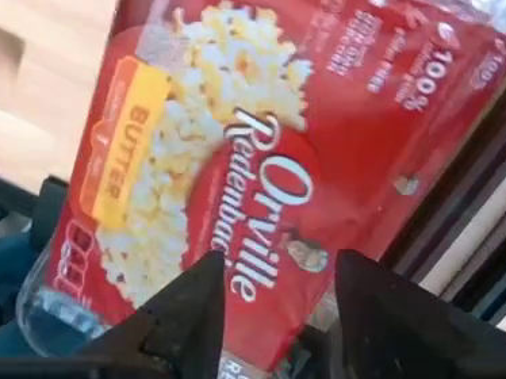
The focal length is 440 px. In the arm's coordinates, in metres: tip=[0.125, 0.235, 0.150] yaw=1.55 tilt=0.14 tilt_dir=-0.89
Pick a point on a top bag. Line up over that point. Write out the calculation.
Top bag: at (248, 161)
Going straight down, the gripper lands at: (280, 196)
Gap right in the picture ≈ -0.011 m
Gap up in the picture ≈ 0.011 m
Picture right, in the arm's axes = (cos(yaw), sin(yaw)) = (cos(1.55), sin(1.55)) = (0.021, 1.000)
Picture up, in the arm's axes = (-sin(yaw), cos(yaw)) = (-1.000, 0.021)
Move = gap right * picture right + gap up * picture up = -0.011 * (0.021, 1.000) + 0.011 * (-1.000, 0.021) = (-0.011, -0.011) m
New position = tip + move = (0.125, 0.235) + (-0.011, -0.011) = (0.114, 0.224) m
Length of the move = sqrt((-0.011)^2 + (-0.011)^2) = 0.016 m
Lined up before the move (within 0.02 m)? 0.016 < 0.02, so yes
